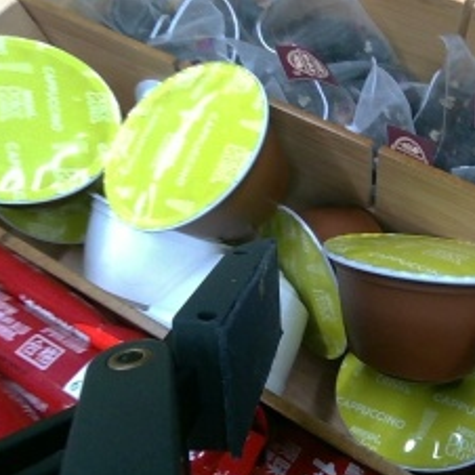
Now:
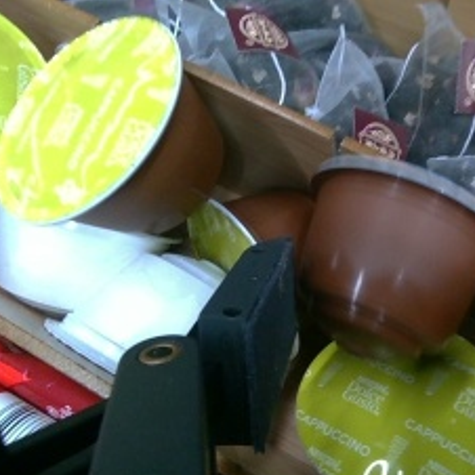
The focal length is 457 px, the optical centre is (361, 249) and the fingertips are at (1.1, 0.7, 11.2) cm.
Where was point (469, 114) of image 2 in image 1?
out of view
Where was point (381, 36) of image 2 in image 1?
[406, 66]
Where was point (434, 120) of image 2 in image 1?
[456, 136]
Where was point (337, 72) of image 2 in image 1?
[371, 96]
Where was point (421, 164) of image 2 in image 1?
[446, 173]
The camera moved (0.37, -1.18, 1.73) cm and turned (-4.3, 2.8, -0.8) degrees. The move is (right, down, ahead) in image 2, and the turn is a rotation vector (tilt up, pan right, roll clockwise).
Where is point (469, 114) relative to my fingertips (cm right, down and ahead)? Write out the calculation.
Match in image 1: out of view, so can't triangulate
Depth ≈ 13.7 cm
Right of the camera = (x − centre x) × depth ÷ focal length = (469 − 361) × 13.7 ÷ 457 = 3.2 cm
Down from the camera = (y − centre y) × depth ÷ focal length = (114 − 249) × 13.7 ÷ 457 = -4.0 cm
Offset = (right, down, depth) − fingertips = (3.2, -4.0, 13.7) − (1.1, 0.7, 11.2) = (2.1, -4.7, 2.5) cm
Between the fingers? no
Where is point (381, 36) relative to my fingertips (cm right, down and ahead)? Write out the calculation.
Match in image 1: (406, 66)
Lens distortion: small
With the camera's turn undone = (406, 66) rotated by (4.3, -2.8, 0.8) degrees = (388, 26)
Disparity in y = 26 − 36 = -10 px
Pixels from centre = 26 − 249 = -223 px
Depth = (focal length × move down − pixels from centre × move ahead) ÷ disparity = (457 × (-1.18) − (-223) × 1.73) ÷ (-10) = (-539.26 − (-385.79)) ÷ (-10) = -153.47 ÷ (-10) = 15.3 cm
Right of the camera = (x − centre x) × depth ÷ focal length = (381 − 361) × 15.3 ÷ 457 = 0.7 cm
Down from the camera = (y − centre y) × depth ÷ focal length = (36 − 249) × 15.3 ÷ 457 = -7.1 cm
Offset = (right, down, depth) − fingertips = (0.7, -7.1, 15.3) − (1.1, 0.7, 11.2) = (-0.4, -7.8, 4.1) cm
Between the fingers? no
